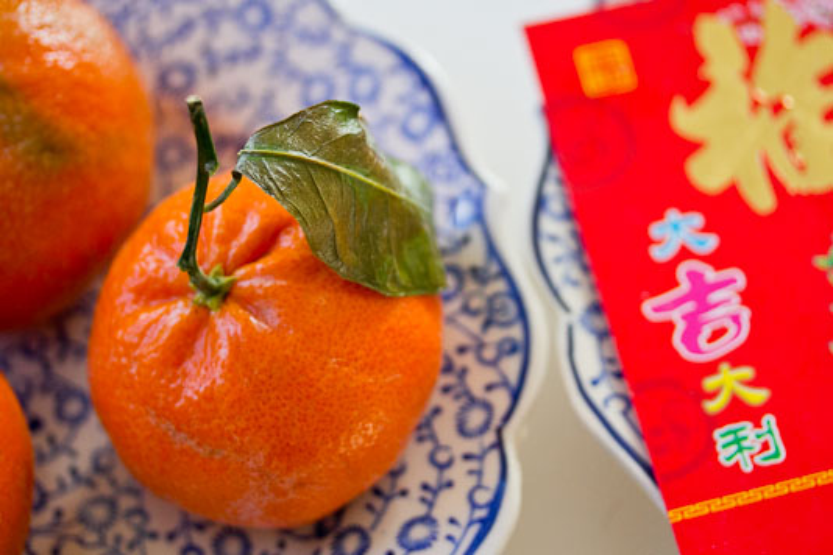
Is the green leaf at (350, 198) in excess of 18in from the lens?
No
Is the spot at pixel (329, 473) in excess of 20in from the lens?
No
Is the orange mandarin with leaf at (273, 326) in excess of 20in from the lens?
No
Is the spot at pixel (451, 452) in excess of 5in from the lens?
Yes
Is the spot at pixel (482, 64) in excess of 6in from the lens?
Yes
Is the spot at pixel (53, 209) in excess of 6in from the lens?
Yes
